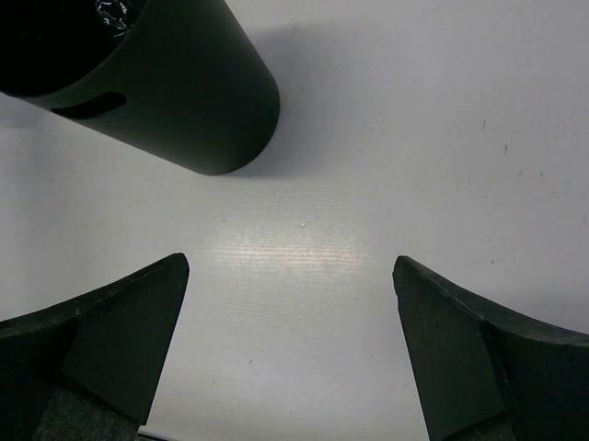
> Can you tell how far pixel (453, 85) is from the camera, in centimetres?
41
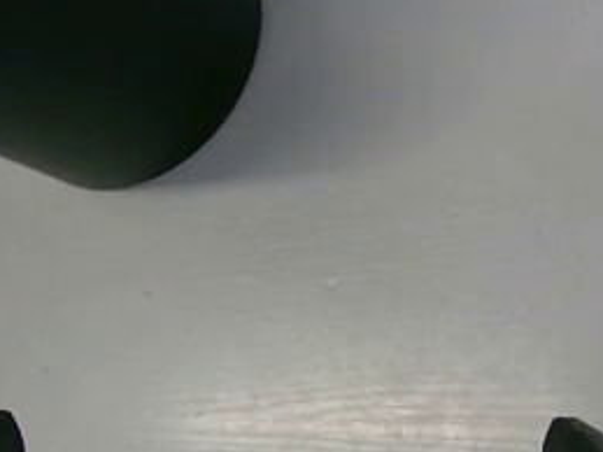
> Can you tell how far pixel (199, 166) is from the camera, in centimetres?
50
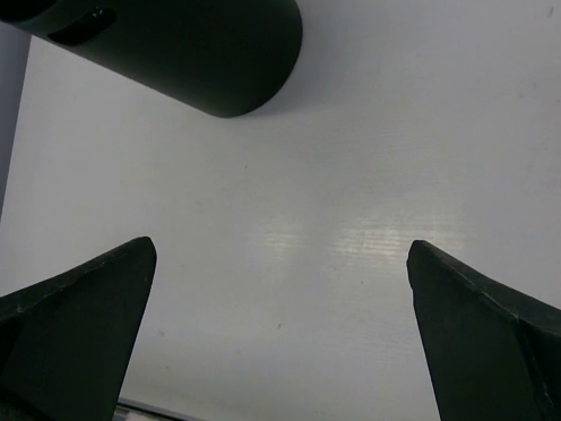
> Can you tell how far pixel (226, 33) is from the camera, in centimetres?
40
